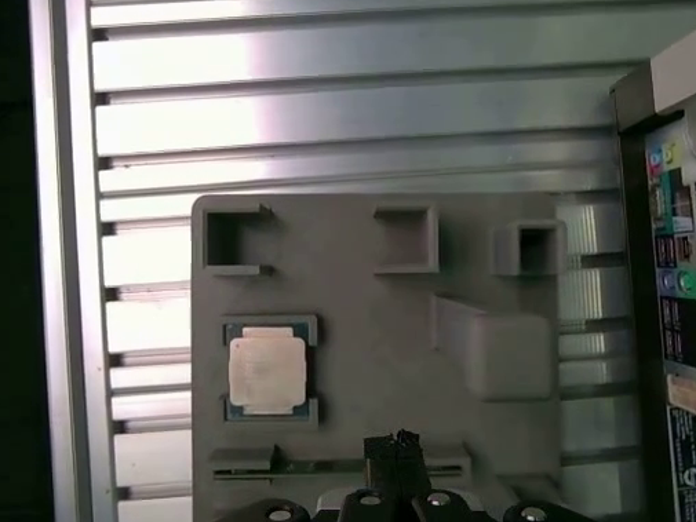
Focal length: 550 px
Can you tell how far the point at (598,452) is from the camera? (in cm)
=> 33.1
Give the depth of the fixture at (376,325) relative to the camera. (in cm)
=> 32.5
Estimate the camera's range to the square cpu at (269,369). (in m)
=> 0.310
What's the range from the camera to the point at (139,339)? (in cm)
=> 33.3
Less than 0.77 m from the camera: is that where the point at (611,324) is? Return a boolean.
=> True
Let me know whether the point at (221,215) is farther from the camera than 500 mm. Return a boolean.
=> False
